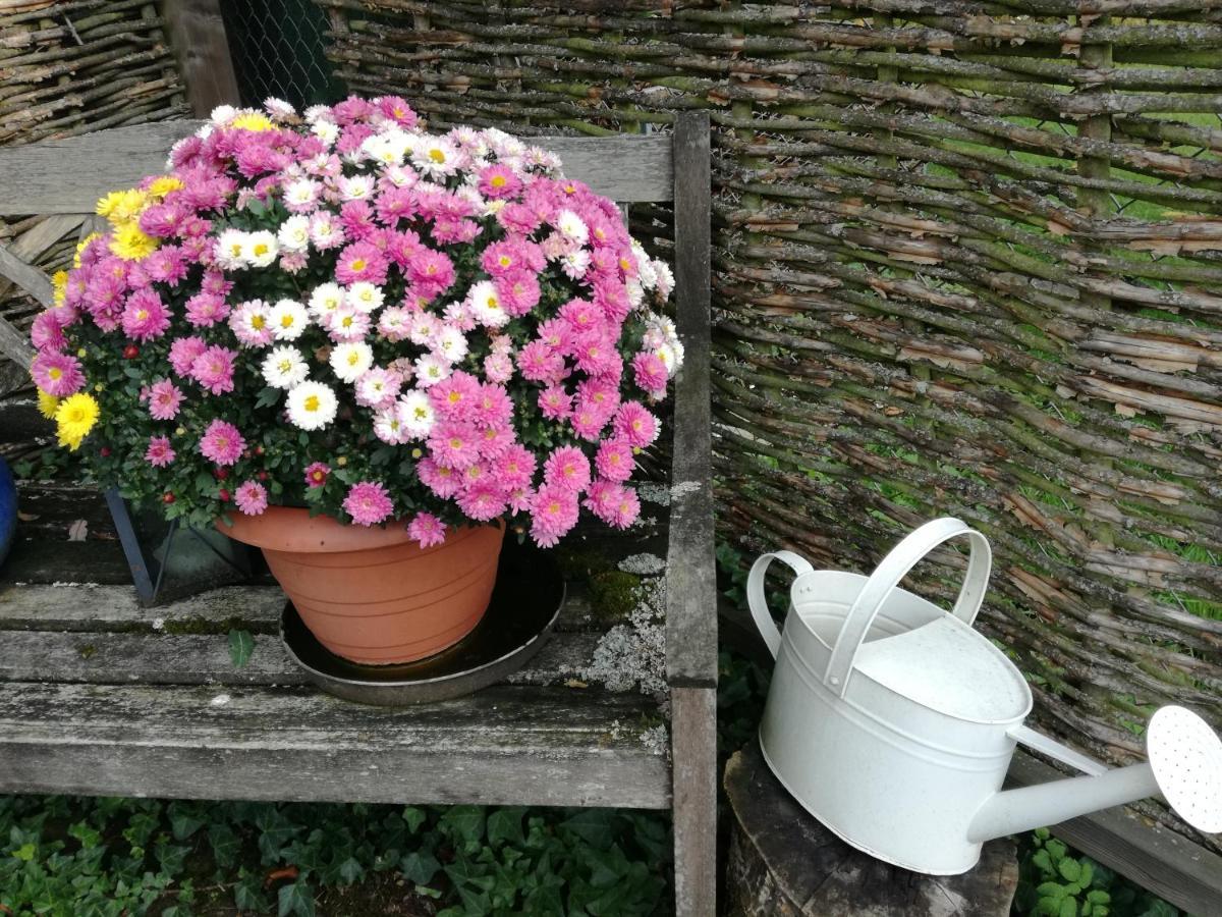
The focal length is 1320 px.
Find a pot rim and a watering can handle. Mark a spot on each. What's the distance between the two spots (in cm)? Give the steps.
Pot rim: at (324, 533), depth ≈ 113.0 cm
Watering can handle: at (892, 580), depth ≈ 116.8 cm
Offset across the image ≈ 49.5 cm
Depth offset = 116.8 - 113.0 = 3.8 cm
Total distance = √(offset across the image² + depth offset²) = √(49.5² + 3.8²) = 49.6 cm
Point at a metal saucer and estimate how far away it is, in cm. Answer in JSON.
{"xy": [453, 664], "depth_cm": 126.0}
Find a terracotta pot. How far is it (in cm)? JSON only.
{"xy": [377, 582], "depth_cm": 118.1}
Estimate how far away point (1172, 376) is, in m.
1.242
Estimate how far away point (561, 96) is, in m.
1.648
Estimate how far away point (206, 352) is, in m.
1.081
